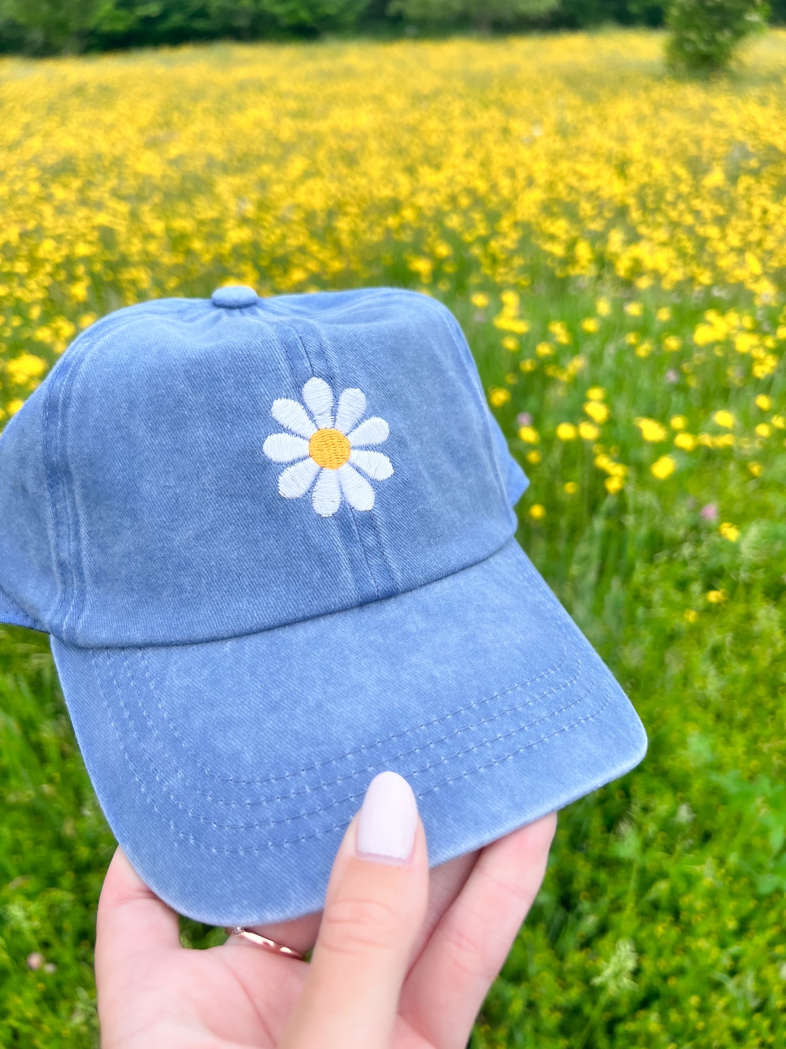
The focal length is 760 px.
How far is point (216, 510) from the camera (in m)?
0.241
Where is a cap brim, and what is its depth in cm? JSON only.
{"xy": [338, 721], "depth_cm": 22.8}
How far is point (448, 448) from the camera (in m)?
0.275
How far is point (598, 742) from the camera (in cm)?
24.0
